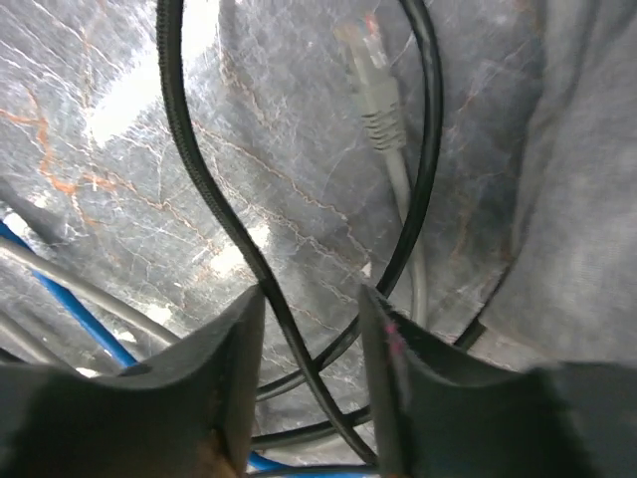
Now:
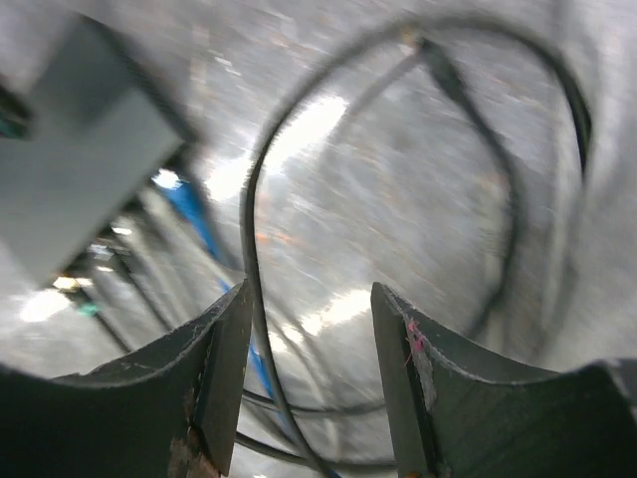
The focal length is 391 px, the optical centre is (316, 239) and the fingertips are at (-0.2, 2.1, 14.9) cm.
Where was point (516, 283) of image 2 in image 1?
[437, 179]
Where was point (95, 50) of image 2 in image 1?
out of view
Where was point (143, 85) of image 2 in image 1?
out of view
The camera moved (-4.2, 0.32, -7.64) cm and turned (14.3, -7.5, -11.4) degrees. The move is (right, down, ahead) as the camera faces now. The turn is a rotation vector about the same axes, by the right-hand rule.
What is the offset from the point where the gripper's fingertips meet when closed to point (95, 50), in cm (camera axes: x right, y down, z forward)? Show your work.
Same point in image 1: out of view, so can't triangulate
Estimated depth: about 23.3 cm
Right of the camera: about -13.4 cm
Down from the camera: about -11.5 cm
Offset = (right, down, depth) - fingertips = (-13.4, -11.5, 23.3) - (-0.2, 2.1, 14.9) = (-13.2, -13.6, 8.4) cm
Would closing now pinch that exact spot? no
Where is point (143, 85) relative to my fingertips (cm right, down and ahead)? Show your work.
Same point in image 1: out of view, so can't triangulate
Estimated depth: about 23.7 cm
Right of the camera: about -10.6 cm
Down from the camera: about -9.5 cm
Offset = (right, down, depth) - fingertips = (-10.6, -9.5, 23.7) - (-0.2, 2.1, 14.9) = (-10.4, -11.6, 8.8) cm
Would closing now pinch that exact spot? no
